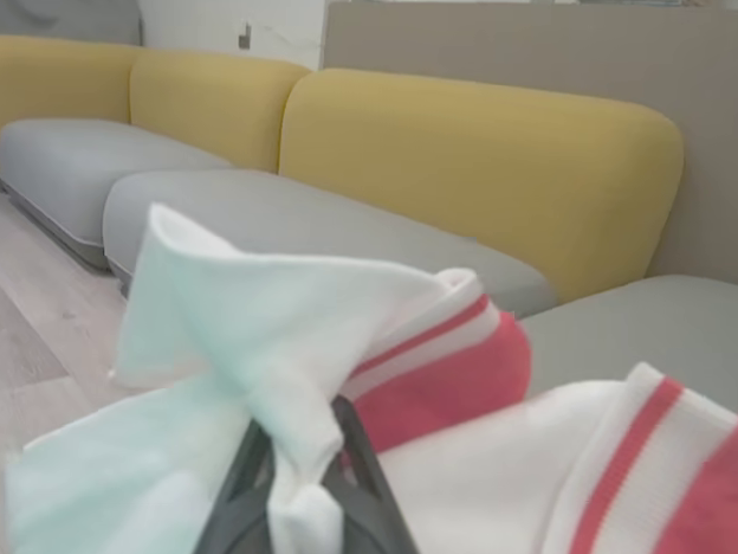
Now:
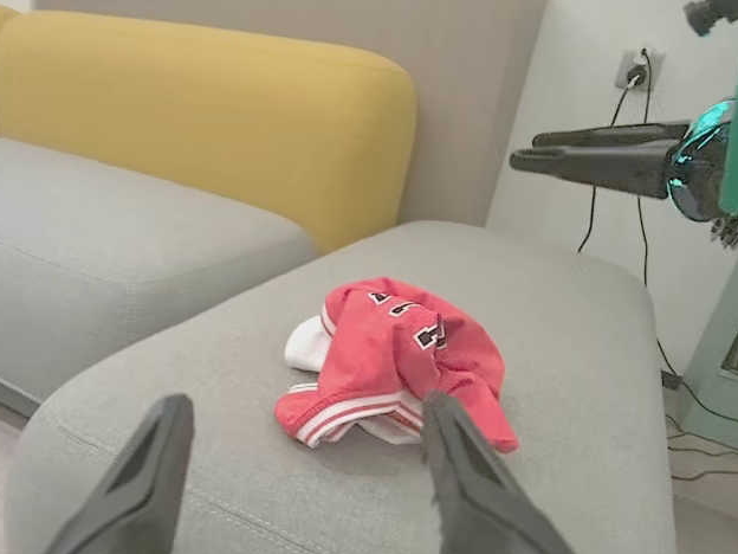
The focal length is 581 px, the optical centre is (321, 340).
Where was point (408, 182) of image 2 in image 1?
[665, 235]
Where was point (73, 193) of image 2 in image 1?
[343, 232]
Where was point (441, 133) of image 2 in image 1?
[709, 187]
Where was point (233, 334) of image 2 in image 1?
hidden
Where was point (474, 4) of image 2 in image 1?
out of view
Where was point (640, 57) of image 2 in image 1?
out of view
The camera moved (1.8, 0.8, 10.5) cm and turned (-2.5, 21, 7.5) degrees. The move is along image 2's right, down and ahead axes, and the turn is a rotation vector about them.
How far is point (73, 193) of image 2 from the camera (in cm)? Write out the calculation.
Match in image 1: (343, 232)
Lens distortion: small
With the camera's turn undone = (343, 232) rotated by (2.5, -21, -7.5) degrees = (105, 211)
Parallax in x = 105 − 73 = 32 px
Pixels from centre = 105 − 321 = -216 px
Depth = (focal length × move right − pixels from centre × move ahead) / parallax = (581 × 1.8 − (-216) × 10.5) / 32 = (1045.8 − (-2268)) / 32 = 3313.8 / 32 = 103.6 cm
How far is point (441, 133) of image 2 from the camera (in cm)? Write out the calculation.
Match in image 1: (709, 187)
Lens distortion: too large to triangulate
Depth ≈ 132.7 cm
